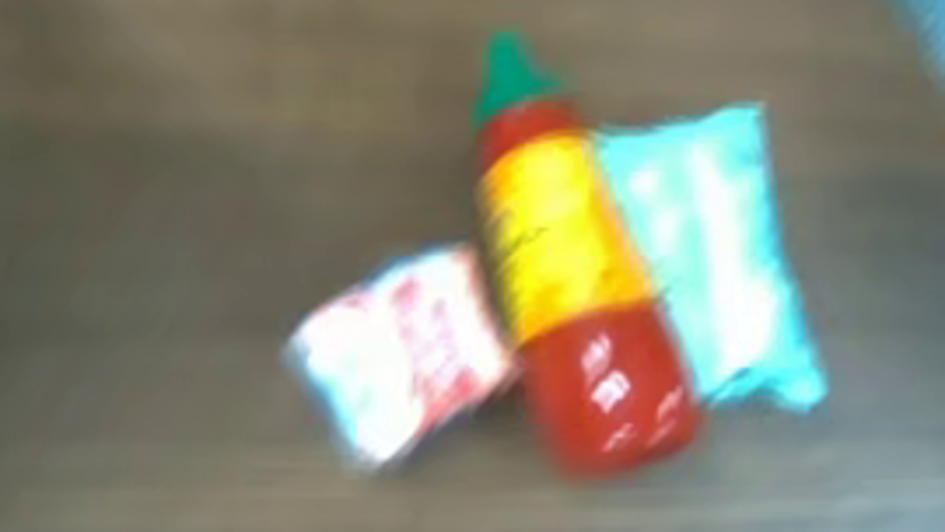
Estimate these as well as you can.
the bottle real width:
5.0 cm
depth of the bottle:
39.3 cm
distance camera to the package at pixel (691, 173):
46.1 cm
longest extent of the bottle:
15.9 cm
